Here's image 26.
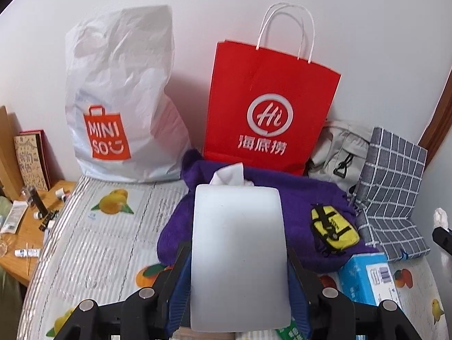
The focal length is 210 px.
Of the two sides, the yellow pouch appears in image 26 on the right.
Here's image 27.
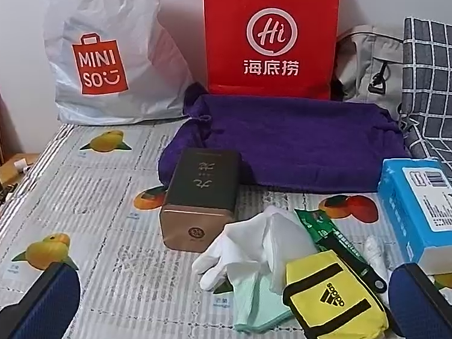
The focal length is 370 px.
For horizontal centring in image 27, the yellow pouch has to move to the left.
